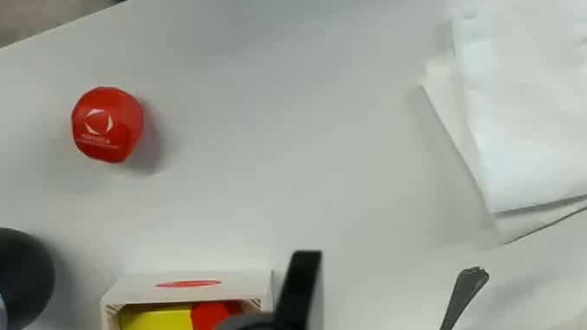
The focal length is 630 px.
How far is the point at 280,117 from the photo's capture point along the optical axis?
1.817 ft

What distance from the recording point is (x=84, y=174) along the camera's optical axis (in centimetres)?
56.9

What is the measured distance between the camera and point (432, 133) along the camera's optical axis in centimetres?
54.8

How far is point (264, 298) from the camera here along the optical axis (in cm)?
53.2

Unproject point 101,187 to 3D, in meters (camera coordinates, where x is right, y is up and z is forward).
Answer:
(-0.163, -0.020, 0.570)

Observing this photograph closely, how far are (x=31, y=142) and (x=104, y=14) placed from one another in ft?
0.41

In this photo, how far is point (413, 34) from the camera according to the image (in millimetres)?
536

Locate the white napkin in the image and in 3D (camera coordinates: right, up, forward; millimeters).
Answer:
(540,101), at (213, 55, 528)

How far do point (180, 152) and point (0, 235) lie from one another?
0.16 metres

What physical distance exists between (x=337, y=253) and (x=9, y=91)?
1.004 ft

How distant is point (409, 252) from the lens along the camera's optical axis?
0.57 m

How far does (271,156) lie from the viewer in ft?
1.84

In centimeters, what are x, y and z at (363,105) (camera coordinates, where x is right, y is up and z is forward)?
(6.2, 5.1, 54.8)

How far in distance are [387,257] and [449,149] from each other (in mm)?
113

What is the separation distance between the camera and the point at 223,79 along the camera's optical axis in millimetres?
550
